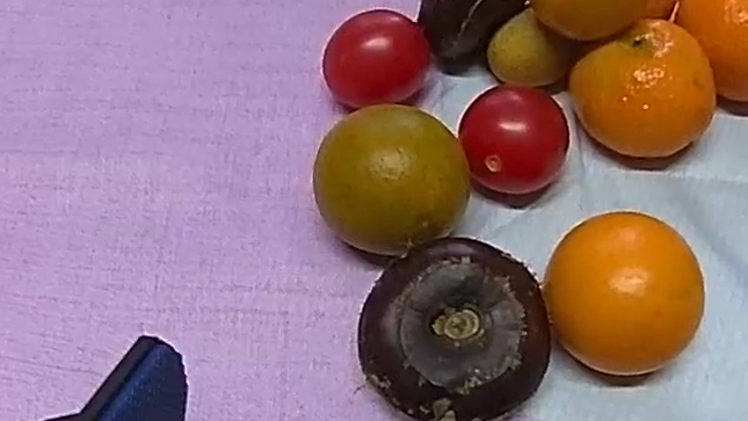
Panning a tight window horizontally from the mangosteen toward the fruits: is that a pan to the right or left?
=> right
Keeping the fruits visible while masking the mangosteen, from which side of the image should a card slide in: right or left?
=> left
